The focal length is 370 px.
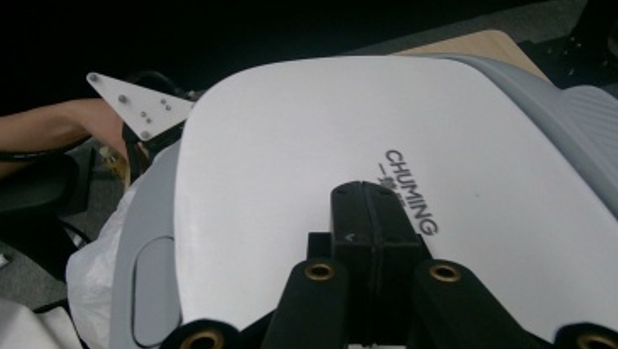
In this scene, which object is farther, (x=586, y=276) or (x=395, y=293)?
(x=586, y=276)

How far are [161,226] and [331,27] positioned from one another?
1.345m

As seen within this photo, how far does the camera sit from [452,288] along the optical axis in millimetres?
66

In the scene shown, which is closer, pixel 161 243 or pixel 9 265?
pixel 161 243

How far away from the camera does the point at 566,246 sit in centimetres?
11.8

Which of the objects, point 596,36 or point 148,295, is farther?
point 596,36

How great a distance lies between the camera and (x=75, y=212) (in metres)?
1.305

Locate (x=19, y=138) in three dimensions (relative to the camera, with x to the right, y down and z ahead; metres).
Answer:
(-0.326, -0.041, 0.424)

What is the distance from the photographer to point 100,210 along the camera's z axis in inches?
50.91

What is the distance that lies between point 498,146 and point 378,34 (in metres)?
1.394

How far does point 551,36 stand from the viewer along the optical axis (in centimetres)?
142.9

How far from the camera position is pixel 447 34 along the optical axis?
1.511 metres

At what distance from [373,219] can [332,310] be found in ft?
0.109

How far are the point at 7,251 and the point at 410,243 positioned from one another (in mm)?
1726

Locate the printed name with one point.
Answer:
(410,204)

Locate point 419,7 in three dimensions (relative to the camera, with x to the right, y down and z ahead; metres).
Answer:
(0.418, -0.631, 1.392)

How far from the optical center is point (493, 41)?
1.831 ft

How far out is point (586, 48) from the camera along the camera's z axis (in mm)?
1309
